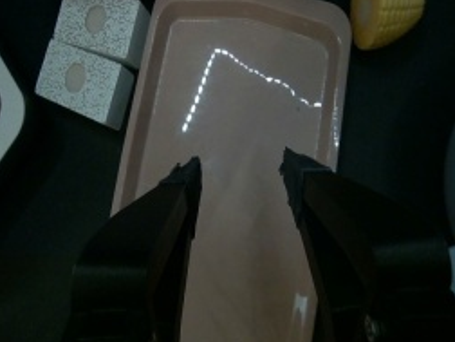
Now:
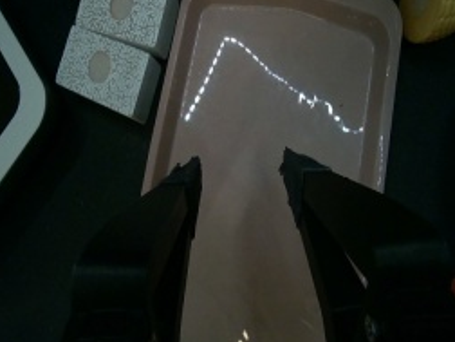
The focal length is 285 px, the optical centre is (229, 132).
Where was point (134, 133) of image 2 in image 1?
[109, 139]
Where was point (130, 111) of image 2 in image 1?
[104, 118]
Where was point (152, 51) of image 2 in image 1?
[124, 62]
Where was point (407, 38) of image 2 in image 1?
[356, 45]
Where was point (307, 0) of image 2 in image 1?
[267, 12]
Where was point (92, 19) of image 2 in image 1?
[69, 33]
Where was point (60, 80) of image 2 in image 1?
[39, 90]
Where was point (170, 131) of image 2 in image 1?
[142, 136]
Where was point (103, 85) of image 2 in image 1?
[78, 95]
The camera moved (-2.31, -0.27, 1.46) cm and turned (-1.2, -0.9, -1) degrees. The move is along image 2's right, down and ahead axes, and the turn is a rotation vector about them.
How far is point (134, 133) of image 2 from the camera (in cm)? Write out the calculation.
Same point in image 1: (109, 139)
Lens distortion: small
With the camera's turn undone = (109, 139) rotated by (1.2, 0.9, 1) degrees = (114, 131)
Shift in x = 114 − 134 = -20 px
Pixels from centre = 114 − 229 = -115 px
Depth = (focal length × move right − pixels from centre × move ahead) ÷ shift = (285 × (-2.31) − (-115) × 1.46) ÷ (-20) = (-658.35 − (-167.9)) ÷ (-20) = -490.45 ÷ (-20) = 24.5 cm
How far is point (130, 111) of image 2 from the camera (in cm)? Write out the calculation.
Same point in image 1: (104, 118)
Lens distortion: small, but non-square pixels can throw off triangulation
Estimated depth ≈ 21.8 cm
